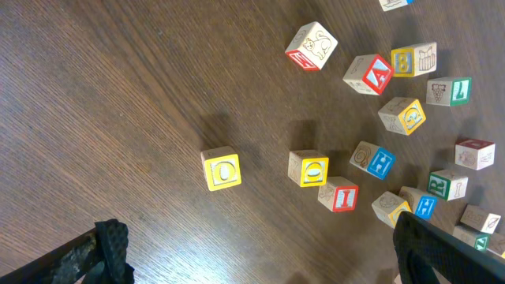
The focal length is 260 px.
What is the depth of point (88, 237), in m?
0.074
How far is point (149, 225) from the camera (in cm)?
25.3
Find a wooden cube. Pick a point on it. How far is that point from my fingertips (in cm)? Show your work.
Where the fingertips would meet: at (250, 233), depth: about 9.5 cm
Wooden cube: at (312, 44), depth: about 22.8 cm
Ahead = object depth - fingertip depth = 22.8 - 9.5 = 13.3 cm
Right of the fingertips: about 5.5 cm
Down from the fingertips: about -12.1 cm
Straight-line distance = sqrt(ahead^2 + right^2 + down^2) = sqrt(13.3^2 + 5.5^2 + (-12.1)^2) = 18.8 cm
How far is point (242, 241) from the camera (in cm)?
29.0
